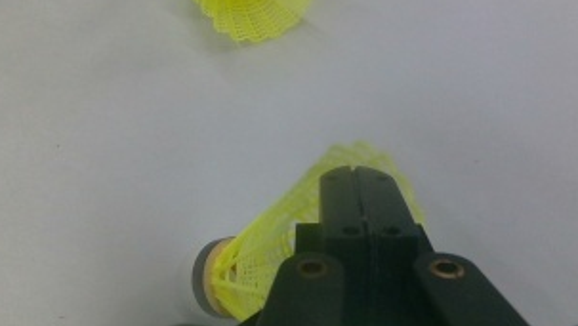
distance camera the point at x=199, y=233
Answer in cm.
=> It's about 16.9 centimeters away.
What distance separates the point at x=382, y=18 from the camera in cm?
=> Around 24.1 centimeters.
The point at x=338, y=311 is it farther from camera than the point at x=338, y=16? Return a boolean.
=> false
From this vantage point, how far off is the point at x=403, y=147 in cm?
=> 19.0 centimeters or so.
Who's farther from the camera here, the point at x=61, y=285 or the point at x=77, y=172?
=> The more distant is the point at x=77, y=172.
